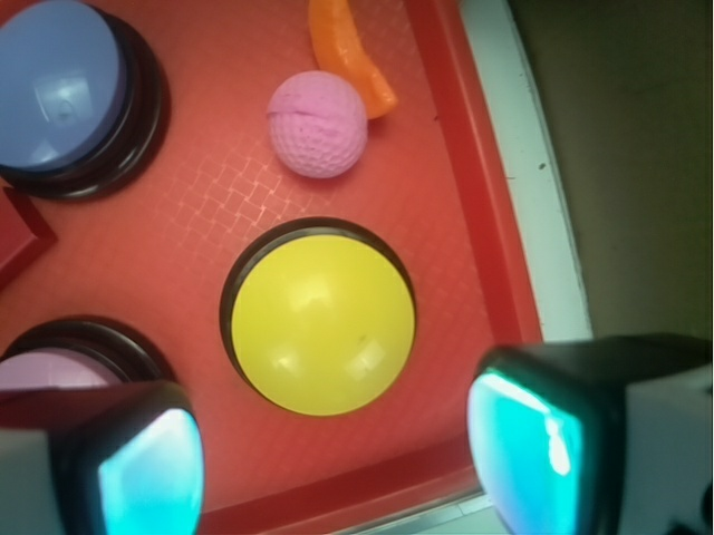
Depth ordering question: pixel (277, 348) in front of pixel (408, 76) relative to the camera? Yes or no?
yes
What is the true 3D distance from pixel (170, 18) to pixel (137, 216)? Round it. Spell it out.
nine centimetres
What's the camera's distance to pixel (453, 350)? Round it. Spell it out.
nineteen centimetres
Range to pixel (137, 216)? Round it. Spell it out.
sixteen centimetres
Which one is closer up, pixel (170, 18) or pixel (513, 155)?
pixel (170, 18)
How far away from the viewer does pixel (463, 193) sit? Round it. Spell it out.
eighteen centimetres
